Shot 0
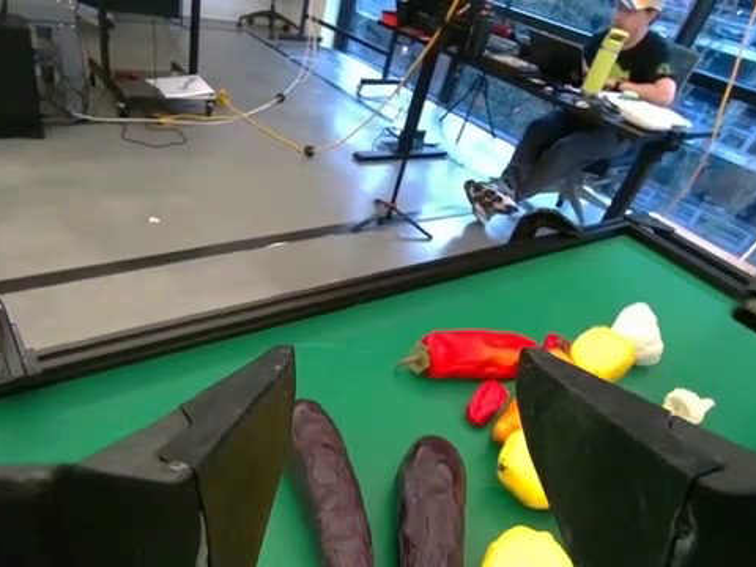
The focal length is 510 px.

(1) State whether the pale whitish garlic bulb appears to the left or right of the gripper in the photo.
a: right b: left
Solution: a
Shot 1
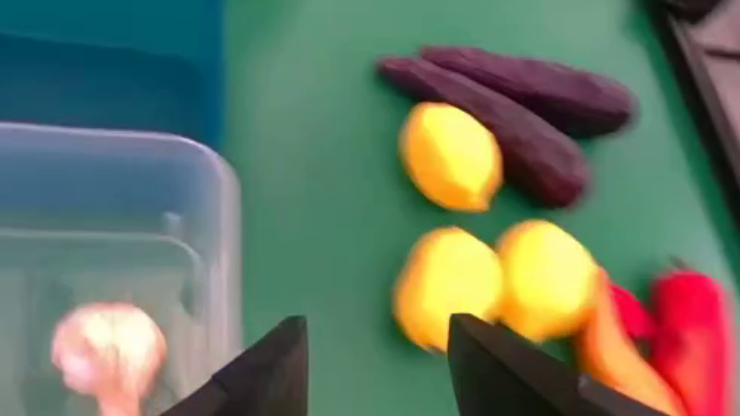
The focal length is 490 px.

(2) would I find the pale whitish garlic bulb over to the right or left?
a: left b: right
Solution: a
